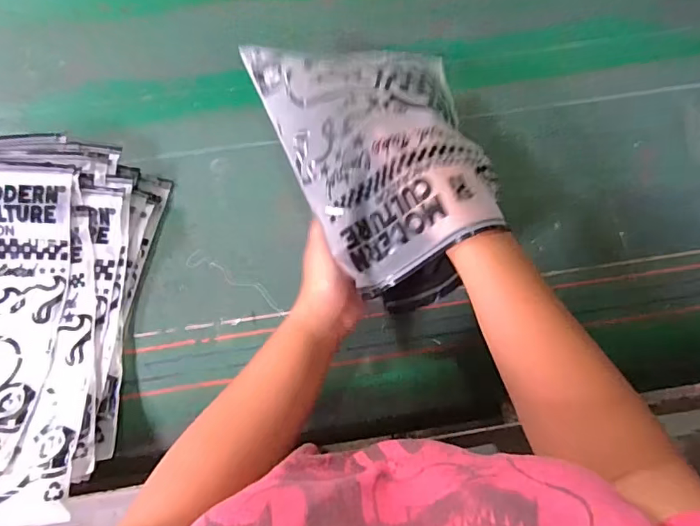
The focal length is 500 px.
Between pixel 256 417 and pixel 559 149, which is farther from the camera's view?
pixel 559 149

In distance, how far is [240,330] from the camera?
1.771 ft

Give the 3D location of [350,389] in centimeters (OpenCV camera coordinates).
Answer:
(0.1, 13.5, 53.3)

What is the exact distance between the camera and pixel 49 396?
48.6 centimetres

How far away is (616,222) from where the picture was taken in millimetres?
584

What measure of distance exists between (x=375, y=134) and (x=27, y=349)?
0.410 meters

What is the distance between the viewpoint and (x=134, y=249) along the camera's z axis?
1.814 ft

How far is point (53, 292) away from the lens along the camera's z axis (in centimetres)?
53.4

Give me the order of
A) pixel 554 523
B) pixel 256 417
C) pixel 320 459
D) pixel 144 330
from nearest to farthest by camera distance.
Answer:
1. pixel 554 523
2. pixel 320 459
3. pixel 256 417
4. pixel 144 330

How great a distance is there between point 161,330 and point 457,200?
341 millimetres

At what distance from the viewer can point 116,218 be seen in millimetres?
545

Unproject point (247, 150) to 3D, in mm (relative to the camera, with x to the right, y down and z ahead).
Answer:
(-126, -138, 615)

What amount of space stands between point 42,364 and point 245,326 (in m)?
0.203

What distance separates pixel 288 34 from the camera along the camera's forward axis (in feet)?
2.213

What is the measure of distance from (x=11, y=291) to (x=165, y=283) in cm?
15.8

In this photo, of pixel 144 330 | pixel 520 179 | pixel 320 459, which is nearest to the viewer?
pixel 320 459

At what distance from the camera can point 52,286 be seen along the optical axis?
1.758 ft

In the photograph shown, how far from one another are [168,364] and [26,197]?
0.237m

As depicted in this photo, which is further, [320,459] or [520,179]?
[520,179]

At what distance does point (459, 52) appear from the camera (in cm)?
68.4

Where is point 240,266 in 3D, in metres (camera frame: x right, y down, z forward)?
(-0.123, 0.004, 0.563)

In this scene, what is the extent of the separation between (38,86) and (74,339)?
354mm

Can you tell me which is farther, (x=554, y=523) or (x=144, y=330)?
(x=144, y=330)
